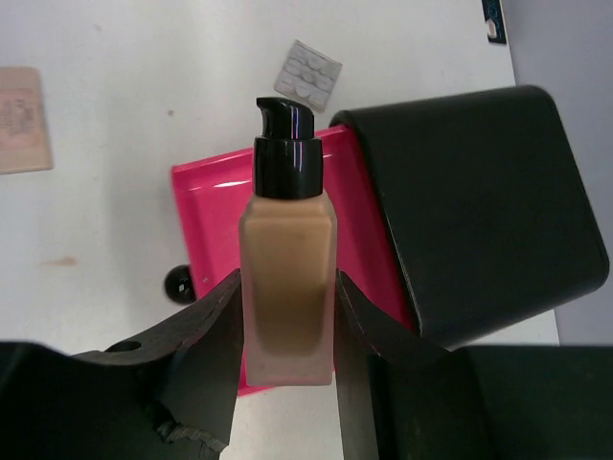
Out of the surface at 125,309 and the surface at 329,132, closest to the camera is the surface at 329,132.
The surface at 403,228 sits 25.1 centimetres from the camera.
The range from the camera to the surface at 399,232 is 25.0 centimetres.
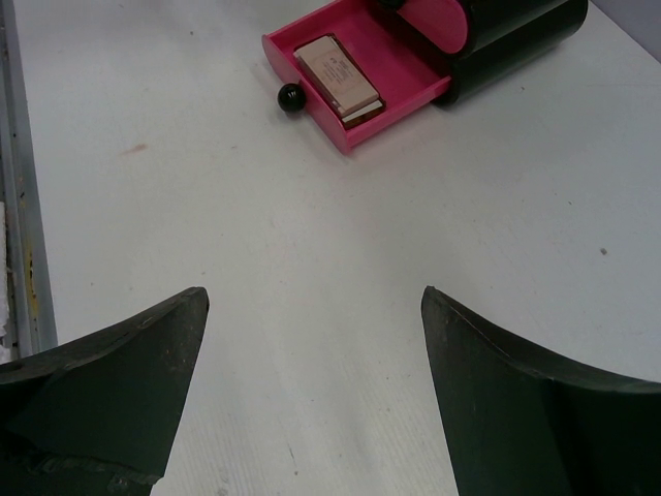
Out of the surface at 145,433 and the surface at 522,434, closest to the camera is the surface at 522,434.
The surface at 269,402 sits 32.0 centimetres from the camera.
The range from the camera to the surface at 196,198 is 40.4 centimetres.
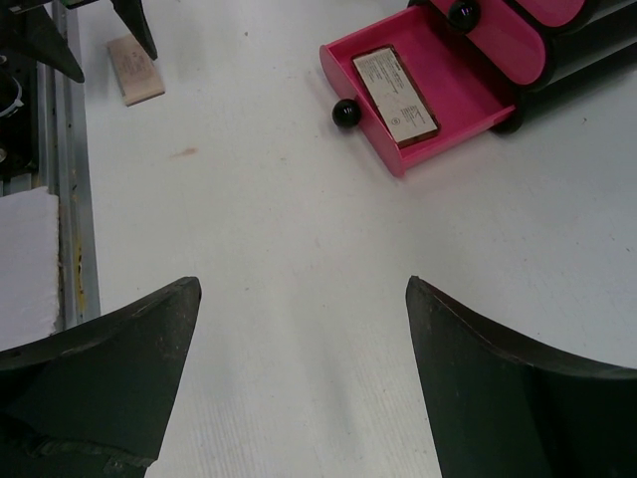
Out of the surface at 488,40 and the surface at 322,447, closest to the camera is the surface at 322,447.
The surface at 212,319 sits 34.8 centimetres from the camera.
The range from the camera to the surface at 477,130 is 38.1 centimetres.
